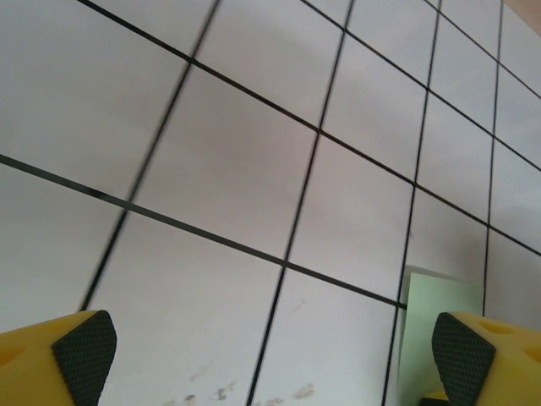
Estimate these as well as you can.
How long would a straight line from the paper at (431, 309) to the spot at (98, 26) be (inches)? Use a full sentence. The direct distance between the paper at (431, 309) and the spot at (98, 26) works out to 11.8in.
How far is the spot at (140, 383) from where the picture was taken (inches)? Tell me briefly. The spot at (140, 383) appears at a camera distance of 6.5in.
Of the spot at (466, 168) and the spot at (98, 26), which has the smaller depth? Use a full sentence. Checking the spot at (466, 168) against the spot at (98, 26), the one with less depth is the spot at (98, 26).
